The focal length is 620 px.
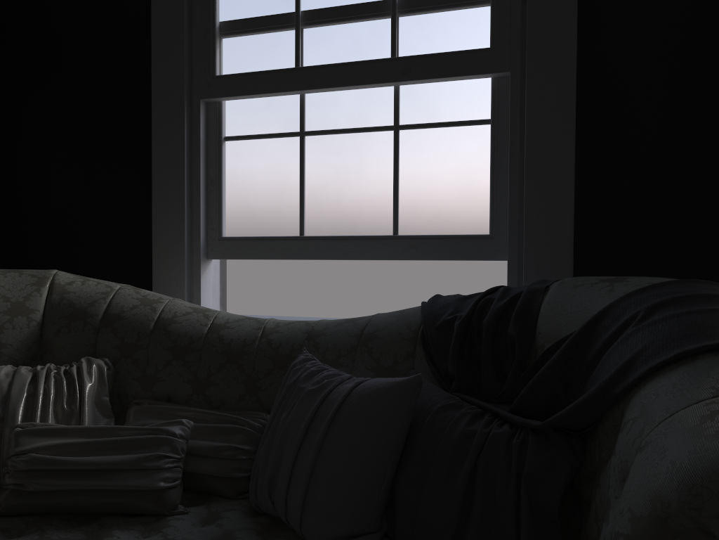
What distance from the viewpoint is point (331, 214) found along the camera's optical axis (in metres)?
2.71

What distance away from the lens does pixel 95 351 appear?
2281 mm

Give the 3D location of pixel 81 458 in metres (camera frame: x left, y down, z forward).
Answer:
(0.78, 0.49, 1.75)

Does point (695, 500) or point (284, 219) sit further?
point (284, 219)

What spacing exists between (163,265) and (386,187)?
1.09 meters

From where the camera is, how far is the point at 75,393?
6.74ft

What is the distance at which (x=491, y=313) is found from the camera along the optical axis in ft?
5.88

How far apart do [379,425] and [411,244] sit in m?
1.13

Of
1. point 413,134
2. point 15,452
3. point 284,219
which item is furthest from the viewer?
point 284,219

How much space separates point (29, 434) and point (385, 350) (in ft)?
3.55

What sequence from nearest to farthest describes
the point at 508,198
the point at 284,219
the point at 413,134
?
the point at 508,198 → the point at 413,134 → the point at 284,219

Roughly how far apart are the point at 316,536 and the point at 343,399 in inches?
13.5

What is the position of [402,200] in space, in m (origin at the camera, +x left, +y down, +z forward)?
(-0.18, -0.34, 2.61)

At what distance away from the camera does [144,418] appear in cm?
206

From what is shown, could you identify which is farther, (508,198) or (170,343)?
(508,198)

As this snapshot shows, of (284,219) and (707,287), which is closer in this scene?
(707,287)

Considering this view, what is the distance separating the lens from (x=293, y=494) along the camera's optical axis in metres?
1.61

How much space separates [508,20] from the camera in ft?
7.79

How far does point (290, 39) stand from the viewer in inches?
106

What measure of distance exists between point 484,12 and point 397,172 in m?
0.70

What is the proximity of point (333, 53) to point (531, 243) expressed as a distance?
1153mm

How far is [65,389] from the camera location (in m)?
2.06

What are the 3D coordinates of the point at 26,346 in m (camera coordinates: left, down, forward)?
(1.20, 0.23, 2.24)
